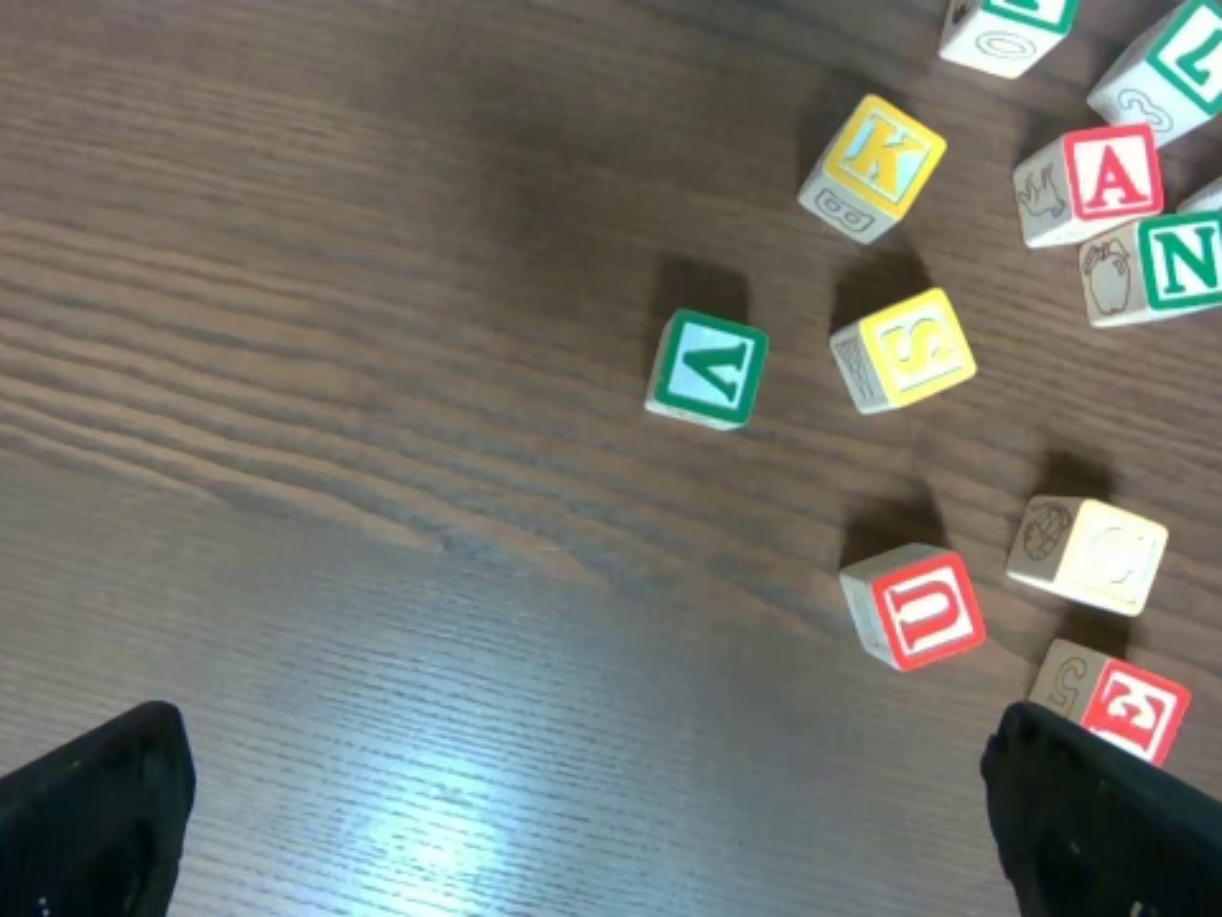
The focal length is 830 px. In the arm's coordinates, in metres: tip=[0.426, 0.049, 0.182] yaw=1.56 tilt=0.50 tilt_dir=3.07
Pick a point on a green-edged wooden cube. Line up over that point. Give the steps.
Green-edged wooden cube: at (714, 352)
Going straight down, the gripper lands at: (558, 585)
Gap right in the picture ≈ 0.046 m
Gap up in the picture ≈ 0.076 m
Picture right, in the arm's axes = (cos(yaw), sin(yaw)) = (cos(1.56), sin(1.56)) = (0.011, 1.000)
Picture up, in the arm's axes = (-sin(yaw), cos(yaw)) = (-1.000, 0.011)
Move = gap right × picture right + gap up × picture up = 0.046 × (0.011, 1.000) + 0.076 × (-1.000, 0.011) = (-0.075, 0.047) m
New position = tip + move = (0.426, 0.049) + (-0.075, 0.047) = (0.351, 0.096) m
Length of the move = √((-0.075)² + 0.047²) = 0.089 m
Lined up to begin with (within 0.02 m)? 0.089 ≥ 0.02, so no
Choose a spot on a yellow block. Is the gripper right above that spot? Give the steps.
Yellow block: at (884, 156)
Going straight down, the gripper lands at: (558, 585)
Gap right in the picture ≈ 0.101 m
Gap up in the picture ≈ 0.139 m
Picture right, in the arm's axes = (cos(yaw), sin(yaw)) = (cos(1.56), sin(1.56)) = (0.011, 1.000)
Picture up, in the arm's axes = (-sin(yaw), cos(yaw)) = (-1.000, 0.011)
Move = gap right × picture right + gap up × picture up = 0.101 × (0.011, 1.000) + 0.139 × (-1.000, 0.011) = (-0.138, 0.103) m
New position = tip + move = (0.426, 0.049) + (-0.138, 0.103) = (0.288, 0.152) m
Length of the move = √((-0.138)² + 0.103²) = 0.172 m
Lined up (within 0.02 m)? 0.172 ≥ 0.02, so no
